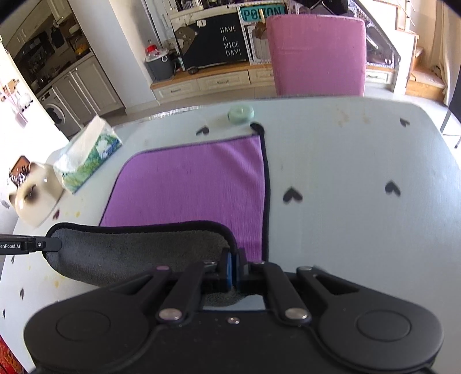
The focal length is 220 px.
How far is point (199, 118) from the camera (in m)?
0.436
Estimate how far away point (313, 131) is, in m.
0.348
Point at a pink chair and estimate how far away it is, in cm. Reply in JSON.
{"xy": [317, 54], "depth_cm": 122.3}
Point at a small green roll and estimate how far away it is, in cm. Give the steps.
Pixel: (241, 114)
Edges: (227, 115), (254, 112)
Size in pixels = sqrt((254 - 227)**2 + (115 - 112)**2) = 27 px
True size ~ 5.3 cm
Distance from the camera = focal length * true size / size in pixels = 220 * 5.3 / 27 = 43.2 cm
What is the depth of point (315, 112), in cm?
37.6
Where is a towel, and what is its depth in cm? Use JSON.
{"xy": [199, 184], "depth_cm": 32.9}
